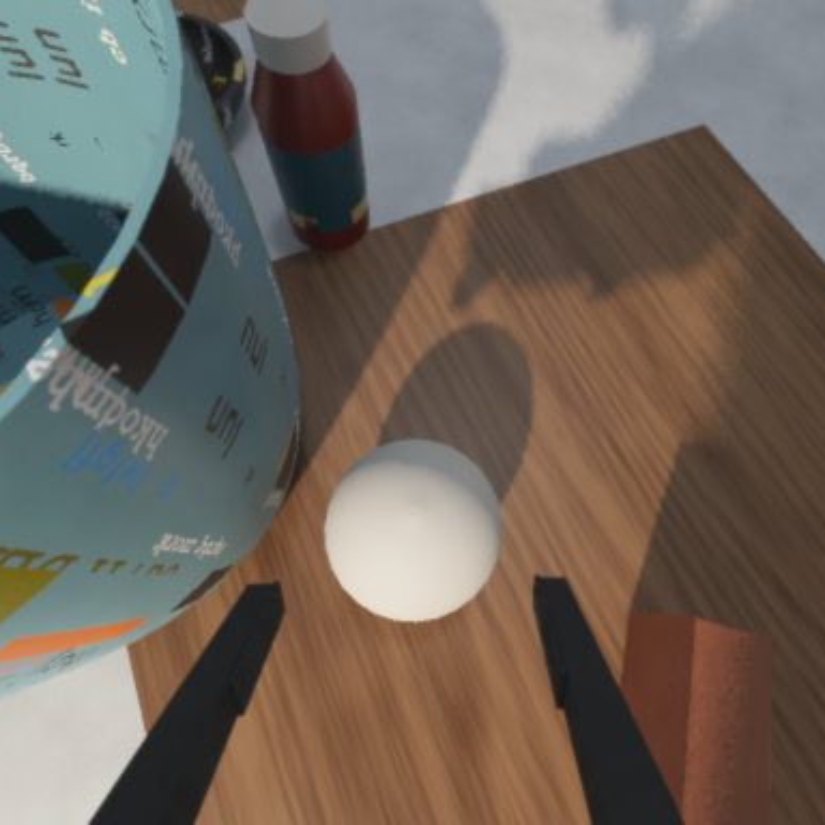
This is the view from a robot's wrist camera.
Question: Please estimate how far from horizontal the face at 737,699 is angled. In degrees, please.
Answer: Approximately 0 degrees

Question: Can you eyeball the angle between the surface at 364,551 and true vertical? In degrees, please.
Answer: Approximately 53 degrees

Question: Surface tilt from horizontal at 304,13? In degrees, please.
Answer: Approximately 0 degrees

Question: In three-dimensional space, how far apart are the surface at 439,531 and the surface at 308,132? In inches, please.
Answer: Approximately 7 inches

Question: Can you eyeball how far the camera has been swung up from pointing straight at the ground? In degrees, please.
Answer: Approximately 21 degrees

